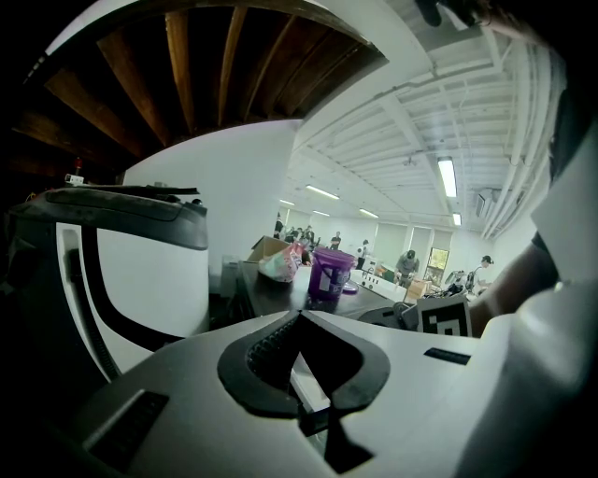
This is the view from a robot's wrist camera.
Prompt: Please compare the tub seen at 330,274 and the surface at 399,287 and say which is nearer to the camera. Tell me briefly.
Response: It looks like the tub seen at 330,274 is nearer.

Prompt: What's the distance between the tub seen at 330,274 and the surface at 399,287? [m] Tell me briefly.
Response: ~3.26 meters

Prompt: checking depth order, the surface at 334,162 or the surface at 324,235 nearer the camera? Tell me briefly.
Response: The surface at 334,162 is the nearer one.

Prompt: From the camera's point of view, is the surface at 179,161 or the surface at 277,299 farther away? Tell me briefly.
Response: Probably the surface at 179,161.

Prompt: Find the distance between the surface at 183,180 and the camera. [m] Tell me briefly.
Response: Maybe 1.10 meters.

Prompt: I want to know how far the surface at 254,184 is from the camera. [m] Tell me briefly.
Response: About 1.51 meters from the camera.

